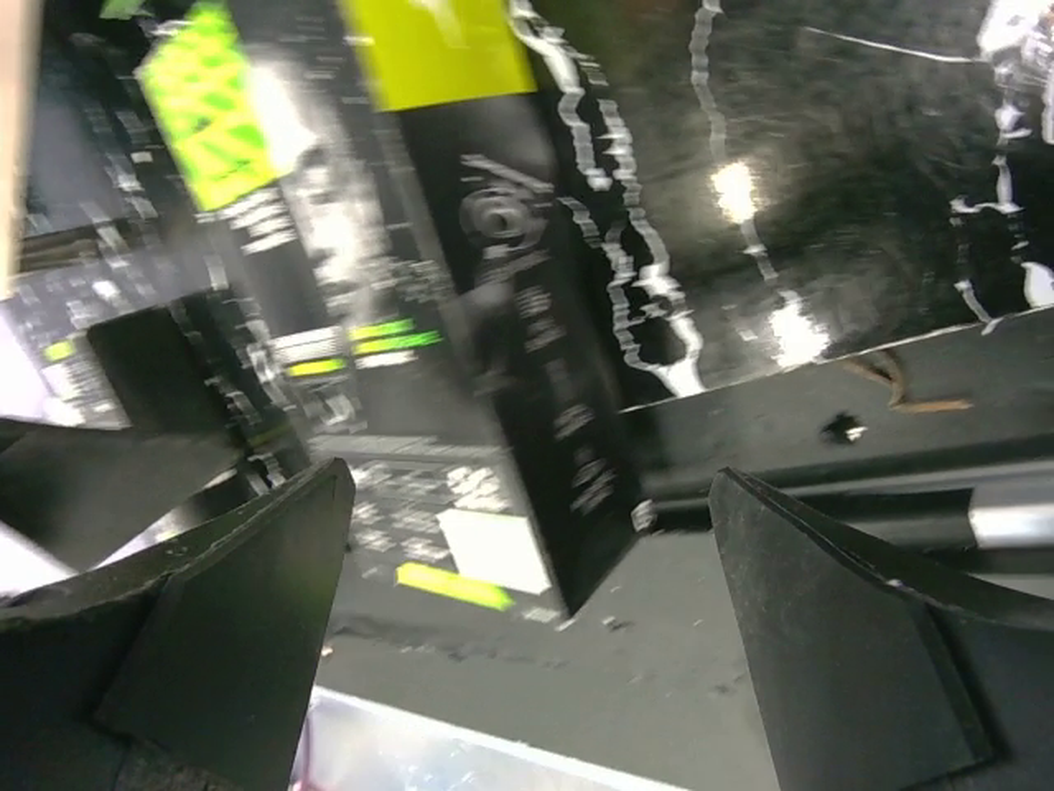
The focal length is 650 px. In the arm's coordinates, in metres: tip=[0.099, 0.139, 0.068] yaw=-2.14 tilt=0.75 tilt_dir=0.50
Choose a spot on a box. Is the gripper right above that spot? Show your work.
Box: pixel (382, 190)
Spot straight below the gripper: (660, 383)
Error right in the picture ≈ -0.046 m
Error up in the picture ≈ 0.059 m
Picture right, in the arm's axes = (cos(yaw), sin(yaw)) = (cos(-2.14), sin(-2.14)) = (-0.539, -0.842)
Picture up, in the arm's axes = (-sin(yaw), cos(yaw)) = (0.842, -0.539)
Move = error right · picture right + error up · picture up = -0.046 · (-0.539, -0.842) + 0.059 · (0.842, -0.539) = (0.074, 0.007) m
Target = tip + move = (0.099, 0.139) + (0.074, 0.007) = (0.173, 0.146) m
Distance to move = √(0.074² + 0.007²) = 0.074 m
Lined up (within 0.02 m)? 0.074 ≥ 0.02, so no
